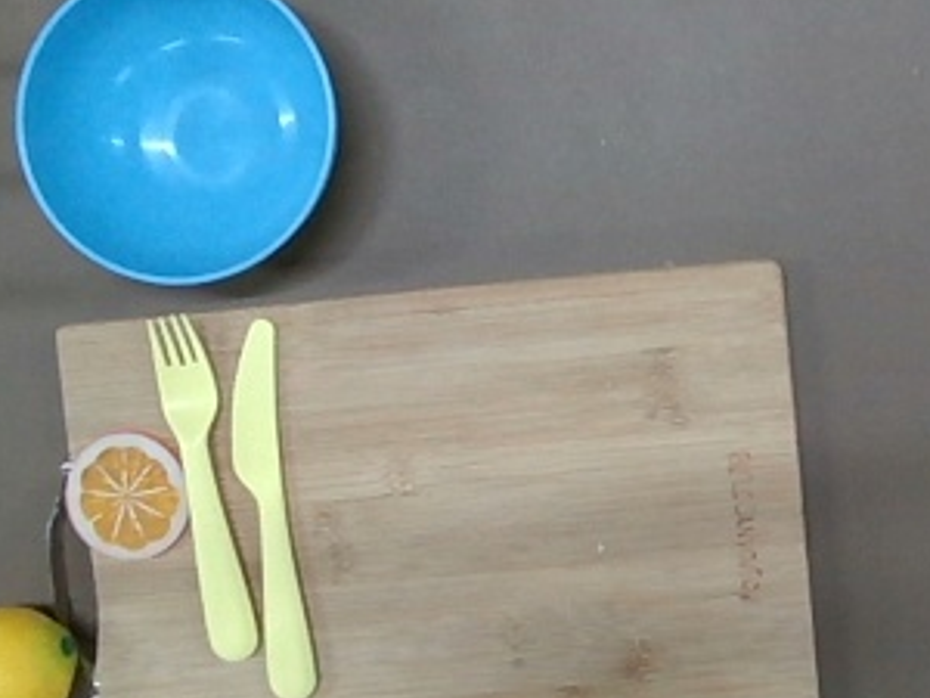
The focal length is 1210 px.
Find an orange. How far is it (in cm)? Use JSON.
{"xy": [125, 482], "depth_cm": 53.9}
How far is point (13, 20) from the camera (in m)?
0.550
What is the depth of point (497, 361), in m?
0.537
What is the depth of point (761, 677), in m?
0.542
